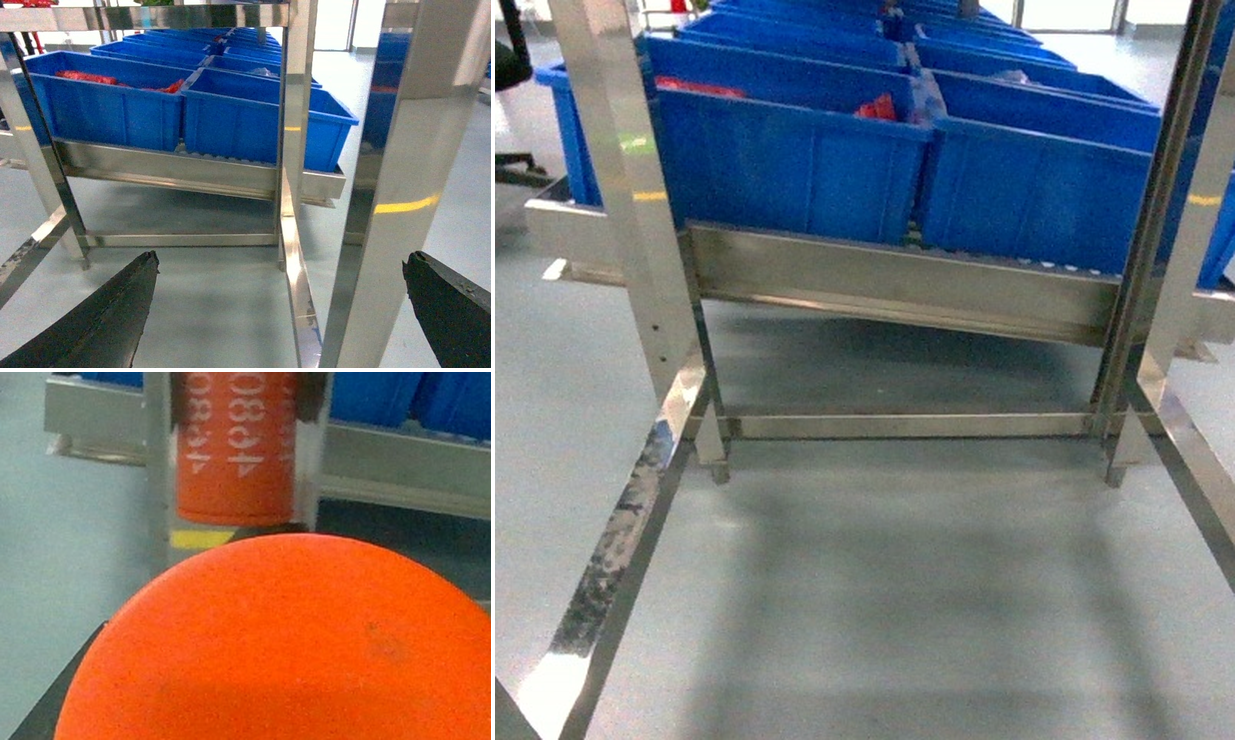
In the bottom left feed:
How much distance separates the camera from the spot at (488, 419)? Approximately 87 cm.
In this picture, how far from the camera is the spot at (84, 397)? Approximately 76 cm.
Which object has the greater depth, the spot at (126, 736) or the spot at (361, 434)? The spot at (361, 434).
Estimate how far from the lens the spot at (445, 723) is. Approximately 7 cm.
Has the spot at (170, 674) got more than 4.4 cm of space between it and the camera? Yes.
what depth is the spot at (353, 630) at Approximately 7 cm.
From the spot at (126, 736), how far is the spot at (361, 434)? Approximately 78 cm.
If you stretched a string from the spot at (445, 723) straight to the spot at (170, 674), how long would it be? Approximately 3 cm.
